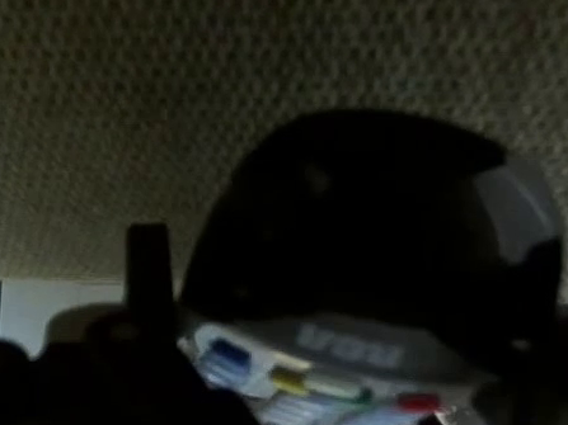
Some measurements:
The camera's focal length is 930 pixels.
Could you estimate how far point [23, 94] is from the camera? around 173 mm
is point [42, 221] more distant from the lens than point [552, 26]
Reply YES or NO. YES
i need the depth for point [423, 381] around 148 mm
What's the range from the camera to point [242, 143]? around 188 mm
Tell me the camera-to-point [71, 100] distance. around 175 mm
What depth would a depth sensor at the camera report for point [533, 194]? around 144 mm
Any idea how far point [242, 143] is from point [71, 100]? around 35 mm
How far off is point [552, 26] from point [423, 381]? around 65 mm
